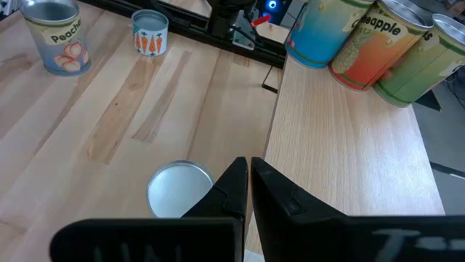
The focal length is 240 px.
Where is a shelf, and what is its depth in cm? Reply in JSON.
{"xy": [349, 152], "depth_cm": 25.0}
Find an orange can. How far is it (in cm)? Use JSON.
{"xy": [378, 44], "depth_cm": 28.4}
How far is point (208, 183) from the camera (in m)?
0.242
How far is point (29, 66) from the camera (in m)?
0.370
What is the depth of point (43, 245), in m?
0.249
